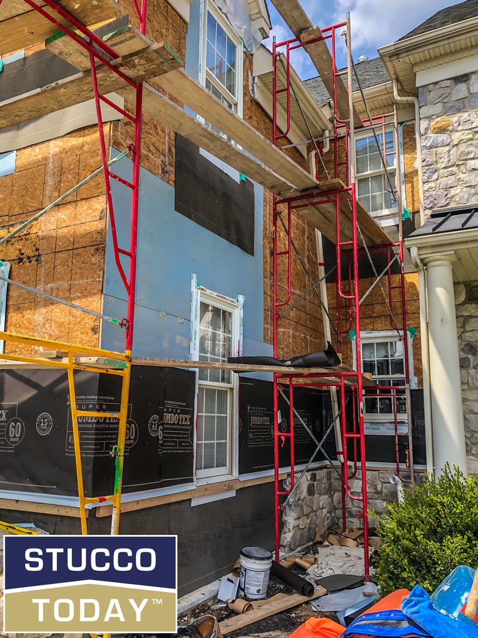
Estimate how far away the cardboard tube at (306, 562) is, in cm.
688.1
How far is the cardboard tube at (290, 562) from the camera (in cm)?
684.8
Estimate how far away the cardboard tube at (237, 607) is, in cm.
532.4
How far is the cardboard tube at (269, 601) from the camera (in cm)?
552.0
